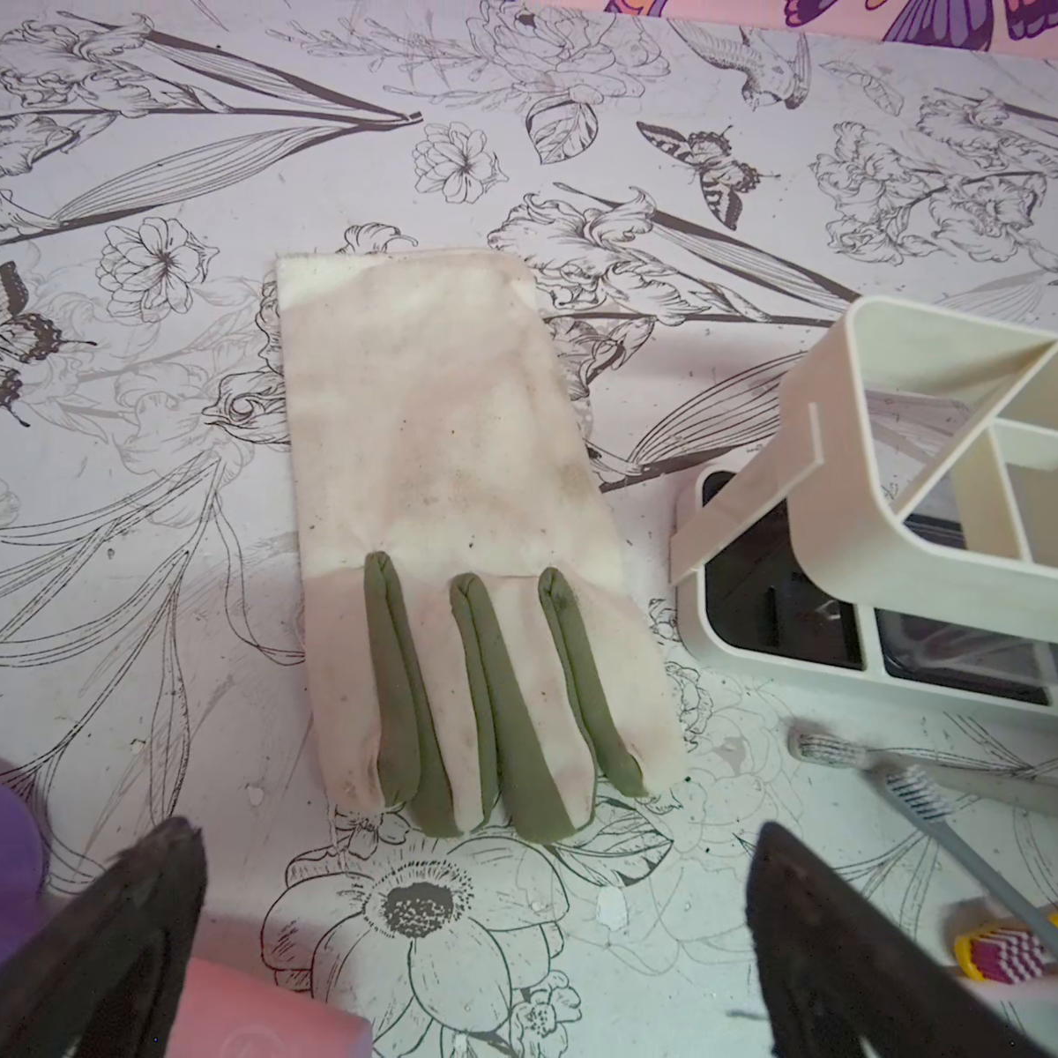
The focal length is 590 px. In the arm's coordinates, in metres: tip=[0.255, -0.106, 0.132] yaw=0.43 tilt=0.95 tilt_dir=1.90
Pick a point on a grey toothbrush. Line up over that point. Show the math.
Grey toothbrush: at (979, 860)
Where the gripper would land: (428, 849)
Error right in the image: about 0.207 m
Error up in the image: about -0.005 m
Image right, in the arm's axes = (cos(yaw), sin(yaw)) = (cos(0.43), sin(0.43)) = (0.909, 0.417)
Image up, in the arm's axes = (-sin(yaw), cos(yaw)) = (-0.417, 0.909)
Move = error right * image right + error up * image up = 0.207 * (0.909, 0.417) + (-0.005) * (-0.417, 0.909) = (0.190, 0.082) m
Goal = tip + move = (0.255, -0.106) + (0.190, 0.082) = (0.445, -0.024) m
Distance to move = sqrt(0.190^2 + 0.082^2) = 0.207 m
Lined up already (within 0.02 m)? 0.207 >= 0.02, so no
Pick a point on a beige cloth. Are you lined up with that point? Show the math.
Beige cloth: at (447, 457)
Where the gripper would land: (428, 849)
Error right in the image: about 0.002 m
Error up in the image: about 0.139 m
Image right, in the arm's axes = (cos(yaw), sin(yaw)) = (cos(0.43), sin(0.43)) = (0.909, 0.417)
Image up, in the arm's axes = (-sin(yaw), cos(yaw)) = (-0.417, 0.909)
Move = error right * image right + error up * image up = 0.002 * (0.909, 0.417) + 0.139 * (-0.417, 0.909) = (-0.056, 0.127) m
Goal = tip + move = (0.255, -0.106) + (-0.056, 0.127) = (0.199, 0.021) m
Distance to move = sqrt((-0.056)^2 + 0.127^2) = 0.139 m
Lined up (within 0.02 m)? 0.139 >= 0.02, so no
